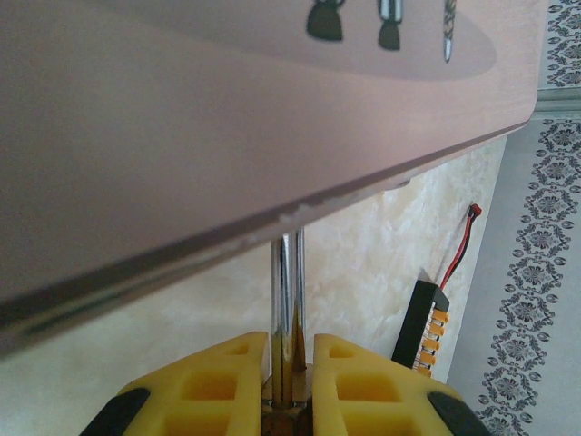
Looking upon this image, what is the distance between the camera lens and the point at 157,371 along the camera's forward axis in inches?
2.76

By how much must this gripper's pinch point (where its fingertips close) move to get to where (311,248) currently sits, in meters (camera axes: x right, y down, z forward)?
(0.014, -0.019, 0.099)

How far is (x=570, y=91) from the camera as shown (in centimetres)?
58.2

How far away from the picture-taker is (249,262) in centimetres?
15.8

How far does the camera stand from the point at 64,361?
10.4 cm

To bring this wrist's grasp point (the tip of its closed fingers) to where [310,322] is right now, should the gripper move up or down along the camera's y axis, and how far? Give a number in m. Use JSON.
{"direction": "down", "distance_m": 0.024}

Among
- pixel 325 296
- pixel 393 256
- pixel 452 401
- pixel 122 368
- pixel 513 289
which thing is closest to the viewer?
pixel 452 401

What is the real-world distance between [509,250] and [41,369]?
0.660 metres

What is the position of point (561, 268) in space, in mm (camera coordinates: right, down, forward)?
(426, 73, 543)

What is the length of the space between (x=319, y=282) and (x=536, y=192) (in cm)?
56.6

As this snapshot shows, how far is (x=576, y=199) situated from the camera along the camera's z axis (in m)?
0.560

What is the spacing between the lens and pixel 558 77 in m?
0.569

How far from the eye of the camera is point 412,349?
0.316 metres

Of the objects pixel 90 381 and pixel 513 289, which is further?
pixel 513 289

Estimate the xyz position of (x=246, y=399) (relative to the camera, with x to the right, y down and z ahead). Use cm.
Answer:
(-0.7, 3.1, 6.1)

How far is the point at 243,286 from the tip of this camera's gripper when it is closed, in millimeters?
66

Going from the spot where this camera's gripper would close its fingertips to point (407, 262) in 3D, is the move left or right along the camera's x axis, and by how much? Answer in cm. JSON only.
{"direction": "right", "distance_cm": 10.6}

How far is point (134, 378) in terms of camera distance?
0.123 m

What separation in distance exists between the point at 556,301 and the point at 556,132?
11.27 inches

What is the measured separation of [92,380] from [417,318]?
28.2 cm

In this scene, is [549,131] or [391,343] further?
[549,131]

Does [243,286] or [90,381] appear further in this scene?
[243,286]

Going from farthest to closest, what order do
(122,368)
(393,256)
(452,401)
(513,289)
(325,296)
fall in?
1. (513,289)
2. (393,256)
3. (325,296)
4. (122,368)
5. (452,401)

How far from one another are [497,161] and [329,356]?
571 millimetres

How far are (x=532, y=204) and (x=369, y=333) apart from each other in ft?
1.595

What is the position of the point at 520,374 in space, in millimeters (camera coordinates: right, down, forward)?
(355, 231, 531)

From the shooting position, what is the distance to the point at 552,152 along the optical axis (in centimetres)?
59.7
